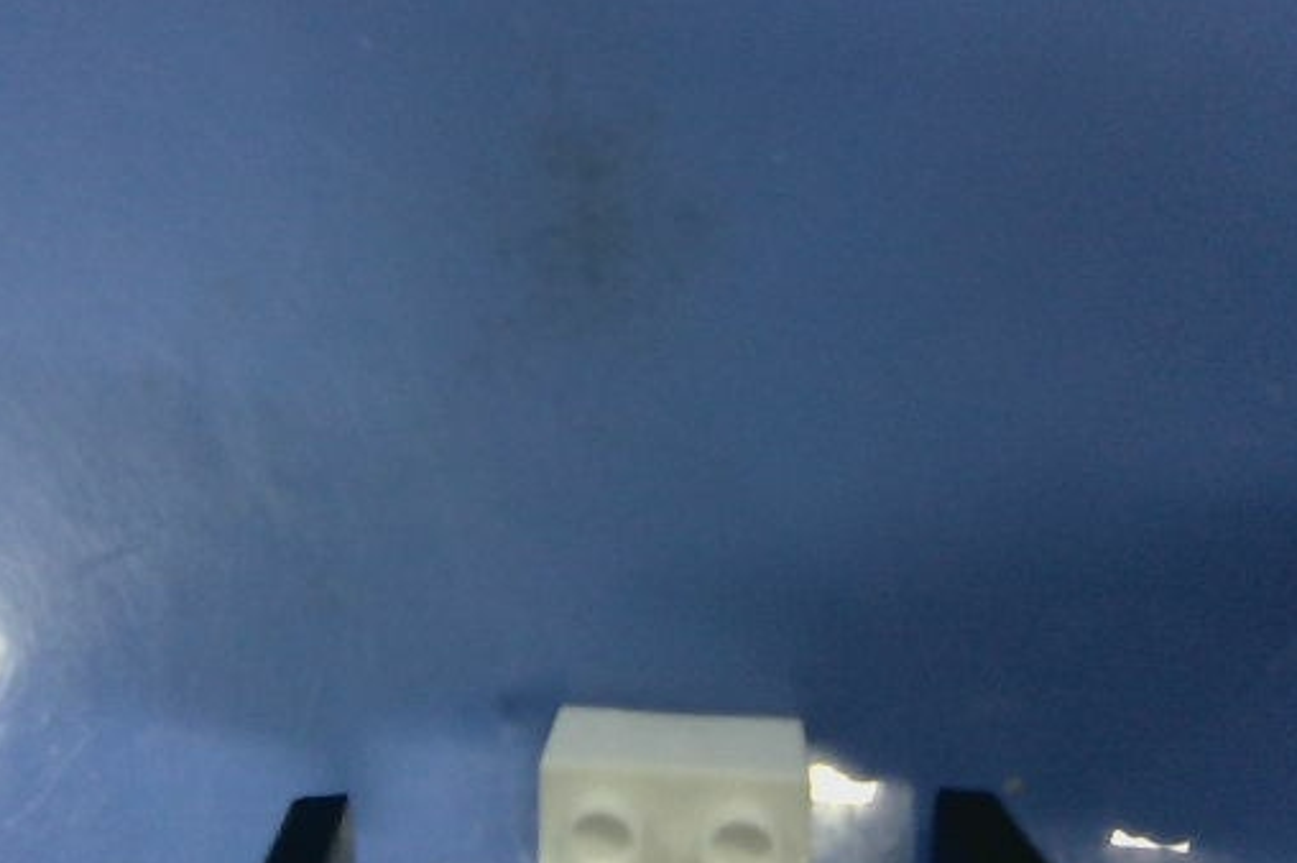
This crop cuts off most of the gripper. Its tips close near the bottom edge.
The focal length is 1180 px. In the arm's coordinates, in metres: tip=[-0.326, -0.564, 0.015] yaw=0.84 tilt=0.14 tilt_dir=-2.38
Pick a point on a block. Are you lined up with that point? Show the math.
Block: at (672, 815)
Where the gripper would land: (649, 829)
Gap right in the picture: about 0.003 m
Gap up in the picture: about 0.005 m
Picture right, in the arm's axes = (cos(yaw), sin(yaw)) = (cos(0.84), sin(0.84)) = (0.667, 0.745)
Picture up, in the arm's axes = (-sin(yaw), cos(yaw)) = (-0.745, 0.667)
Move = gap right * picture right + gap up * picture up = 0.003 * (0.667, 0.745) + 0.005 * (-0.745, 0.667) = (-0.002, 0.006) m
Target = tip + move = (-0.326, -0.564) + (-0.002, 0.006) = (-0.328, -0.558) m
Distance to move = sqrt((-0.002)^2 + 0.006^2) = 0.006 m
Lined up (within 0.02 m)? 0.006 < 0.02, so yes
